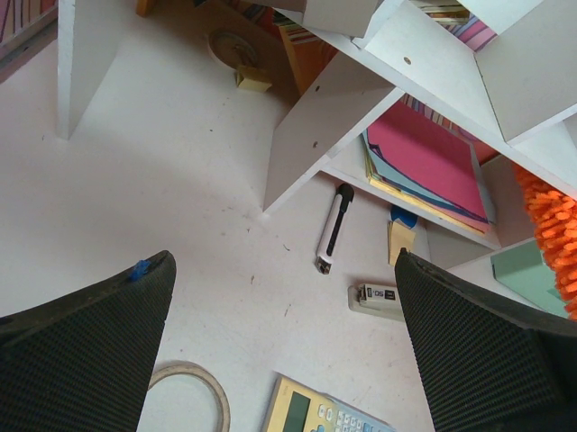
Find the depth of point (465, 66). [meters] 0.371
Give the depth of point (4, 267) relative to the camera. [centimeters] 29.7
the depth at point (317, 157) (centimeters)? 37.3
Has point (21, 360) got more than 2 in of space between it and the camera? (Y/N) Y
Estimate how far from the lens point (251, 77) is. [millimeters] 544
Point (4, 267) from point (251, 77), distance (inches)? 15.8
